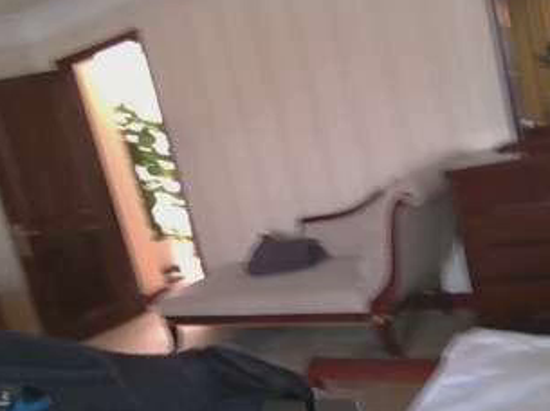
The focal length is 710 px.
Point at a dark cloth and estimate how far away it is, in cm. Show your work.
Pixel: (282, 253)
Edges: (251, 255), (327, 255)
Size in the image = 327 - 251 = 76 px
True size ~ 45.1 cm
Distance from the camera = focal length * true size / size in the image = 710 * 45.1 / 76 = 421.3 cm
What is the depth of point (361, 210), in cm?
403.4
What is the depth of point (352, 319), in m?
3.530
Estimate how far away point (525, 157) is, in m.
3.058
